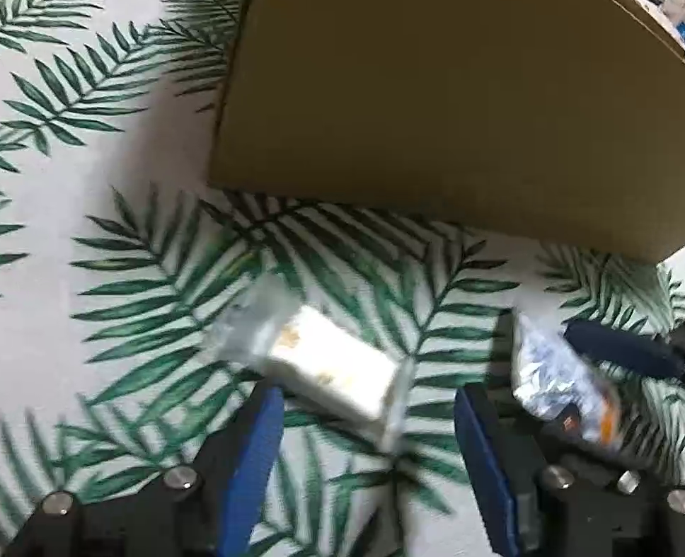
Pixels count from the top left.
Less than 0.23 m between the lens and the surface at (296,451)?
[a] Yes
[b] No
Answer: a
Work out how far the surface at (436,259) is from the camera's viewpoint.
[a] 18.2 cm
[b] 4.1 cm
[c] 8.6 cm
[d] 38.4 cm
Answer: a
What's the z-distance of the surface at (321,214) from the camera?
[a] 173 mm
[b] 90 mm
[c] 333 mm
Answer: a
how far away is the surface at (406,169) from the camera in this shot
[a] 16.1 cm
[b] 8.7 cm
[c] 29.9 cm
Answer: a
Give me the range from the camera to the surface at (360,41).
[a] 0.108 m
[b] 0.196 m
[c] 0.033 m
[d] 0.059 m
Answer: a
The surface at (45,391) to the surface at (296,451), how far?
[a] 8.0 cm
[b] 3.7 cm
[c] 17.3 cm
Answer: a
